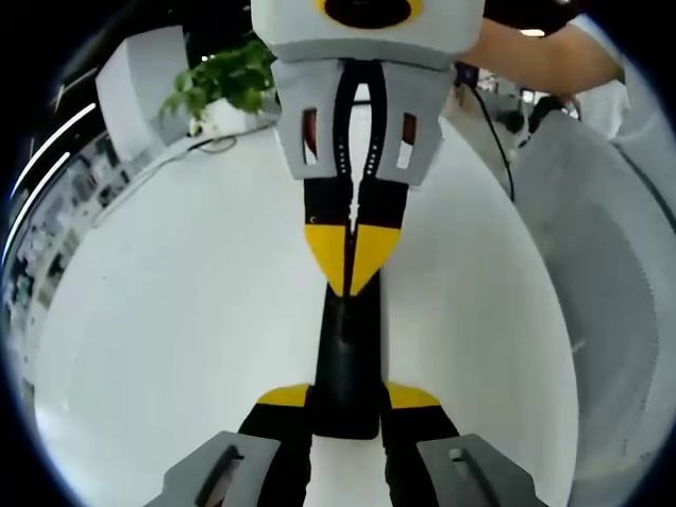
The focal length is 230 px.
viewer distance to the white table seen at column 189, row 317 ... 6 inches
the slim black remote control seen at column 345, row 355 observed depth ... 5 inches
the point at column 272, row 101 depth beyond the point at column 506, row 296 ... 14 inches
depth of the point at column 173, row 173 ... 17 inches
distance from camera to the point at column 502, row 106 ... 87 inches
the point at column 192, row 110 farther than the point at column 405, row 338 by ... 11 inches
